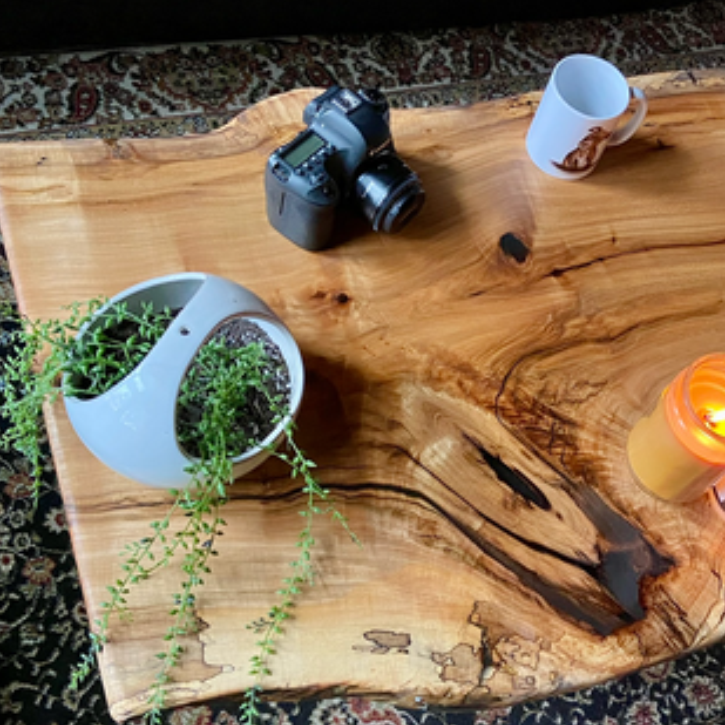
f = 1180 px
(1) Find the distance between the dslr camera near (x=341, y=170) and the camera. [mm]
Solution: 1055 mm or so.
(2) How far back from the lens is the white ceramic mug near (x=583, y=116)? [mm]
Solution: Its depth is about 1095 mm.
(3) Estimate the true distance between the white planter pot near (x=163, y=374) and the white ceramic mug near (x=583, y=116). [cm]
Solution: About 45.9 cm.
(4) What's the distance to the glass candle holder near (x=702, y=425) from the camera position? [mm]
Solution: The glass candle holder near (x=702, y=425) sits about 982 mm away.
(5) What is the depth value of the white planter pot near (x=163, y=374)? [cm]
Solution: I'd estimate 85.9 cm.
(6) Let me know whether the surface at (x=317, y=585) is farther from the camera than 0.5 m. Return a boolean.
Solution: true
